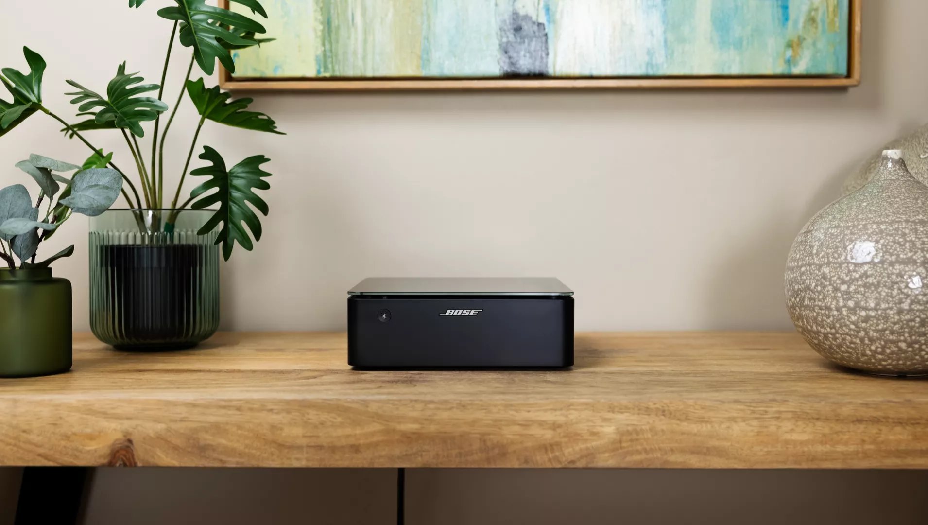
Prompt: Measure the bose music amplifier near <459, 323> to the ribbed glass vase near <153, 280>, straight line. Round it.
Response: ~36 centimeters.

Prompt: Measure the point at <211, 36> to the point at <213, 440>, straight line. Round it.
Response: ~43 centimeters.

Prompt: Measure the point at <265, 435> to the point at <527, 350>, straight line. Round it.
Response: ~25 centimeters.

